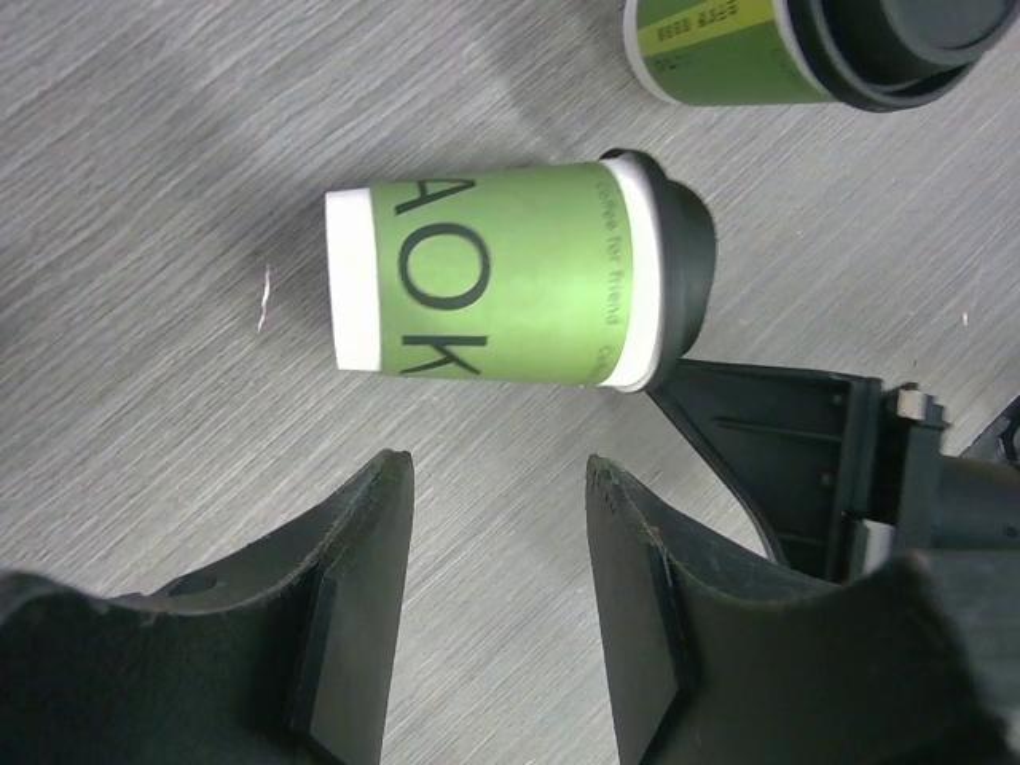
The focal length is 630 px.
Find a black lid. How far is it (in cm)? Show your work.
Position in the image: (686, 223)
Opposite edges: (653, 157), (688, 350)
Span in pixels = √((688 - 653)² + (350 - 157)²) = 196 px
Real span ≈ 6.7 cm
Depth = focal length × real span / span in pixels = 630 × 6.7 / 196 = 21.5 cm
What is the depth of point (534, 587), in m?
0.325
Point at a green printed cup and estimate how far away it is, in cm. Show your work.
Position in the image: (536, 274)
Opposite edges: (329, 270), (713, 270)
Span in pixels = 713 - 329 = 384 px
Real span ≈ 12.7 cm
Depth = focal length × real span / span in pixels = 630 × 12.7 / 384 = 20.8 cm
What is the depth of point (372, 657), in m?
0.105
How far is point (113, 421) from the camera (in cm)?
22.8
